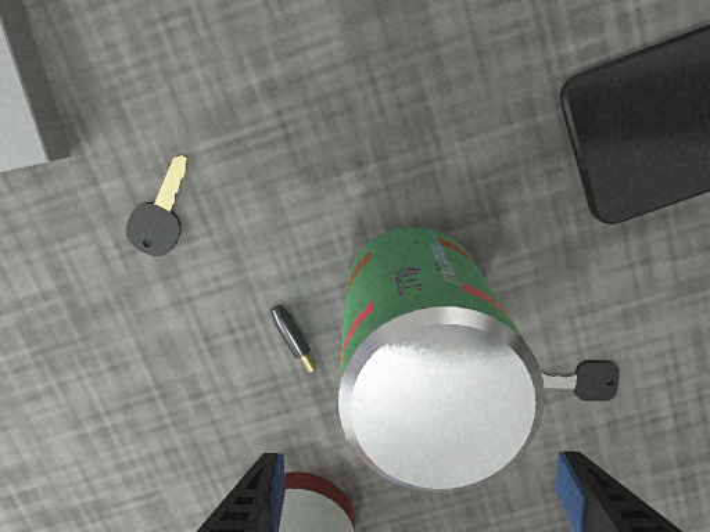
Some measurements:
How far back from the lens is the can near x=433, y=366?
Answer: 18.9 centimetres.
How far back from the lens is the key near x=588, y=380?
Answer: 32.0 centimetres.
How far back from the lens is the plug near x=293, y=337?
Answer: 30.9 centimetres.
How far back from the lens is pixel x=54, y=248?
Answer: 30.7 centimetres.
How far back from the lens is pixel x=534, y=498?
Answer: 34.4 centimetres.
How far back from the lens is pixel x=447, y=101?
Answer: 28.5 centimetres.
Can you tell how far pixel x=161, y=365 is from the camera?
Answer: 32.4 centimetres.
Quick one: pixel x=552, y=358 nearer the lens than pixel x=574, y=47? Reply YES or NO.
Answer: NO.
